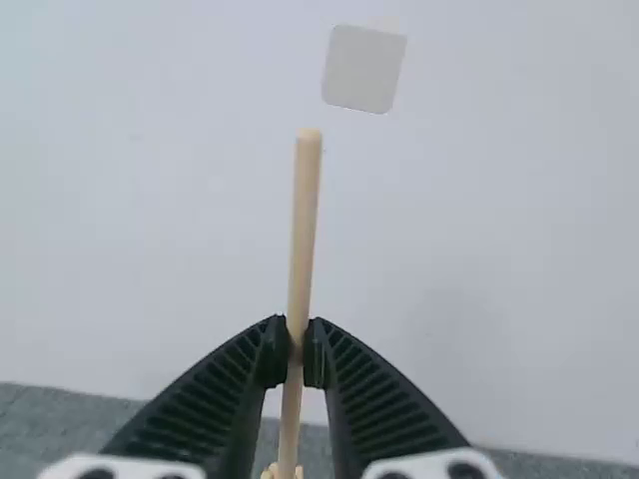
Between the spot at column 204, row 458 and the spot at column 285, row 155, the one more in the foreground is the spot at column 204, row 458.
The camera is separated from the spot at column 500, row 115 by 0.344 meters.
Measured from the camera, the spot at column 413, row 25 is 0.321 meters away.
